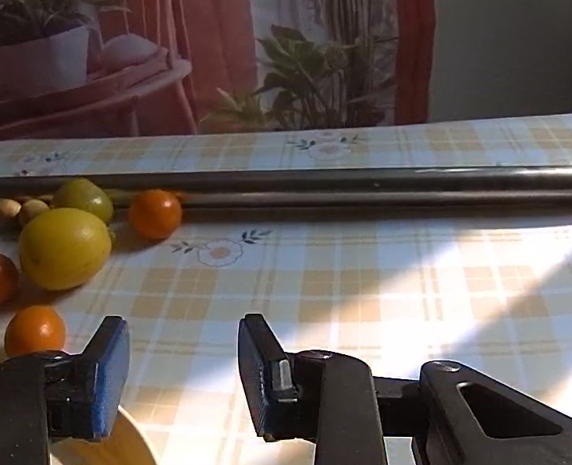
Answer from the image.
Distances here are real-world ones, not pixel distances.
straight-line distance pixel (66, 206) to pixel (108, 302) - 0.083 m
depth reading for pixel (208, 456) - 0.271 m
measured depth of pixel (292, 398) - 0.105 m
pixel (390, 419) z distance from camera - 0.100 m
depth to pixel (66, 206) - 0.399 m
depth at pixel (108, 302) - 0.368 m
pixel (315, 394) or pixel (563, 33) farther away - pixel (563, 33)
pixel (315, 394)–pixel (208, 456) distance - 0.189 m
